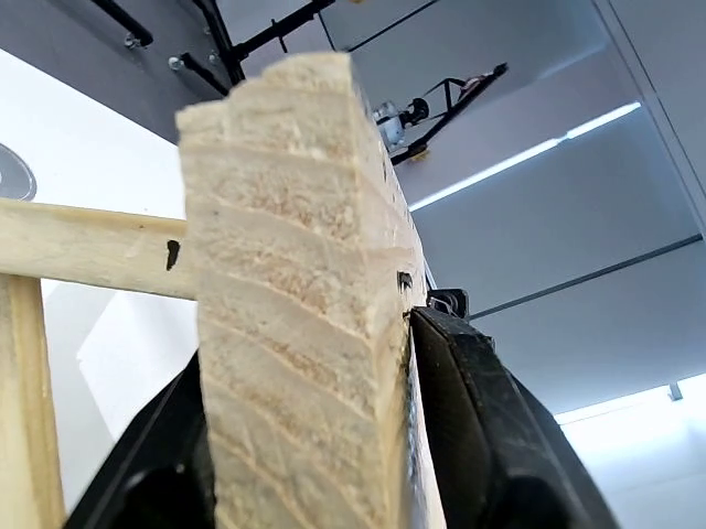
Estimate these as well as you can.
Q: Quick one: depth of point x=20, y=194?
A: Depth: 10.5 in.
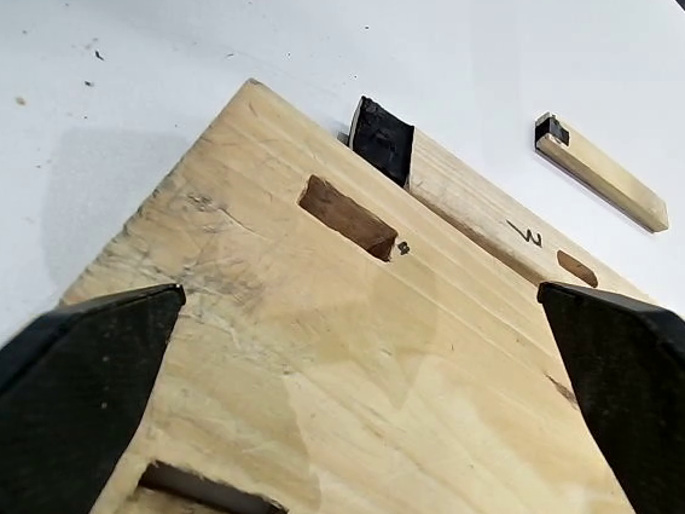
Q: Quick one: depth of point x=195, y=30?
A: Depth: 6.4 in.
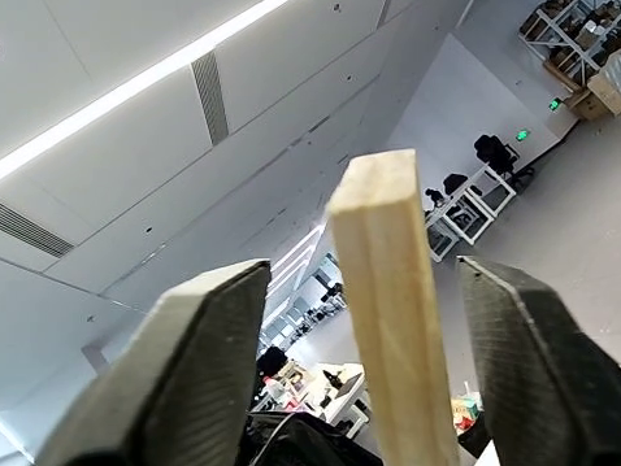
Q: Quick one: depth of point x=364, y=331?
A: Depth: 3.3 in.
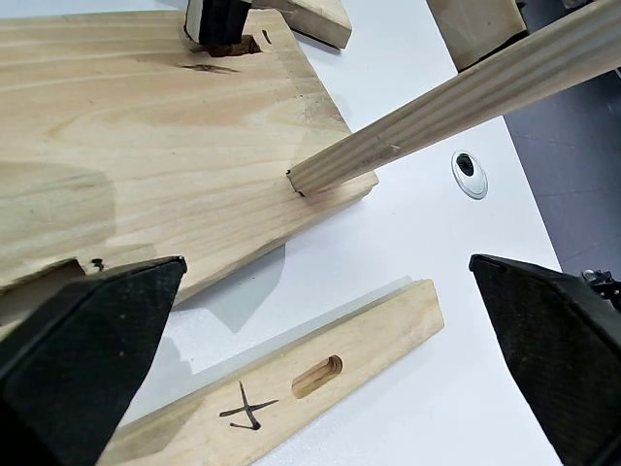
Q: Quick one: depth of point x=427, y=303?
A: Depth: 8.3 in.
